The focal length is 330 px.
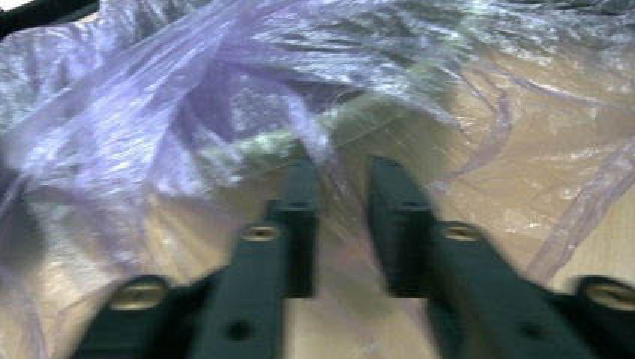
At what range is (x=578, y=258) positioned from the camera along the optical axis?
9.33 inches

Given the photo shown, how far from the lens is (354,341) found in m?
0.237

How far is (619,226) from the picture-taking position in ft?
0.803

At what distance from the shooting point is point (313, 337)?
24.1 cm

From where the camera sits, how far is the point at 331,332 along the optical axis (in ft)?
0.787
